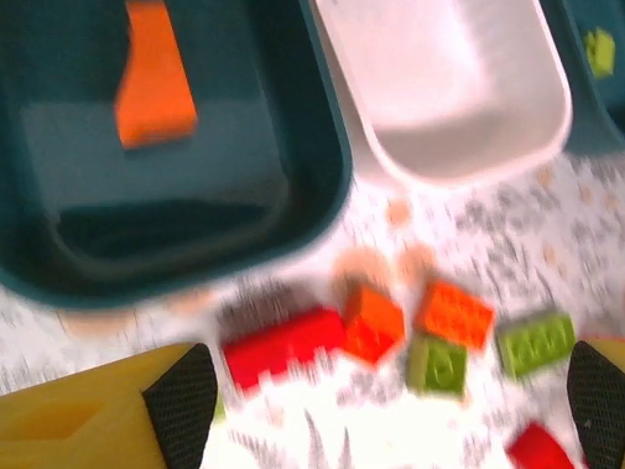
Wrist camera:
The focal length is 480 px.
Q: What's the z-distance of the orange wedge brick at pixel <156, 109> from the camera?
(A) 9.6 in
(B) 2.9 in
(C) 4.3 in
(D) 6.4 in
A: A
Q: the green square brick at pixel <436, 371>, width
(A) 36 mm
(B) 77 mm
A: A
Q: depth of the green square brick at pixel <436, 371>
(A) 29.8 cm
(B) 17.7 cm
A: A
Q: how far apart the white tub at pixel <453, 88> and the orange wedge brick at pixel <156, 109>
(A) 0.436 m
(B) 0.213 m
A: B
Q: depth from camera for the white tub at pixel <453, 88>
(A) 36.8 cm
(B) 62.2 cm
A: A
